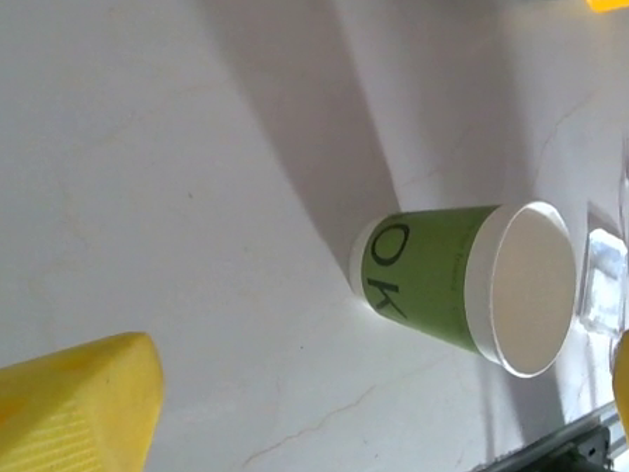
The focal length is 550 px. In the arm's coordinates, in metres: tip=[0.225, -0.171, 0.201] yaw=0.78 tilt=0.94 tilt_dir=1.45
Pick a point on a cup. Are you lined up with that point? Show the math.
Cup: pixel (480, 278)
Spot straight below the gripper: (50, 270)
Error right in the image: about 0.149 m
Error up in the image: about -0.010 m
Image right, in the arm's axes = (cos(yaw), sin(yaw)) = (cos(0.78), sin(0.78)) = (0.711, 0.703)
Image up, in the arm's axes = (-sin(yaw), cos(yaw)) = (-0.703, 0.711)
Move = error right * image right + error up * image up = 0.149 * (0.711, 0.703) + (-0.010) * (-0.703, 0.711) = (0.113, 0.098) m
Target = tip + move = (0.225, -0.171) + (0.113, 0.098) = (0.338, -0.073) m
Length of the move = sqrt(0.113^2 + 0.098^2) = 0.150 m
Lined up (within 0.02 m)? 0.150 >= 0.02, so no
